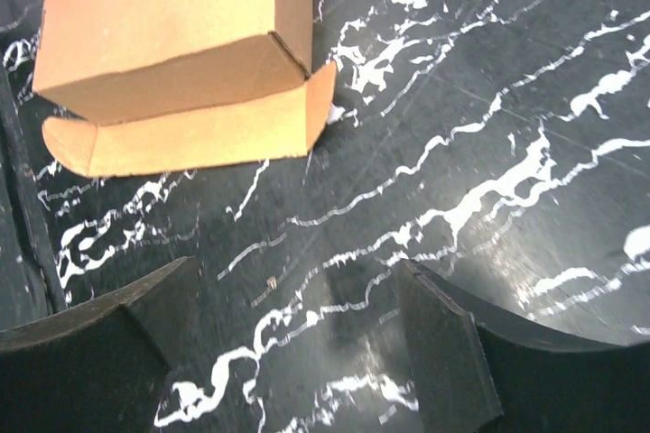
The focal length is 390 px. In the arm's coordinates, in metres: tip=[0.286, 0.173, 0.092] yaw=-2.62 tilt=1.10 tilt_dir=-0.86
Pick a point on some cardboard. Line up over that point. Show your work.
Cardboard: pixel (193, 90)
Spot straight below the gripper: (346, 276)
Gap right in the image ≈ -0.091 m
Gap up in the image ≈ 0.119 m
Image right, in the arm's axes = (cos(yaw), sin(yaw)) = (cos(-2.62), sin(-2.62)) = (-0.867, -0.498)
Image up, in the arm's axes = (-sin(yaw), cos(yaw)) = (0.498, -0.867)
Move = gap right × image right + gap up × image up = -0.091 × (-0.867, -0.498) + 0.119 × (0.498, -0.867) = (0.138, -0.058) m
Goal = tip + move = (0.286, 0.173) + (0.138, -0.058) = (0.424, 0.115) m
Length of the move = √(0.138² + (-0.058)²) = 0.150 m
Lined up before the move (within 0.02 m)? 0.150 ≥ 0.02, so no
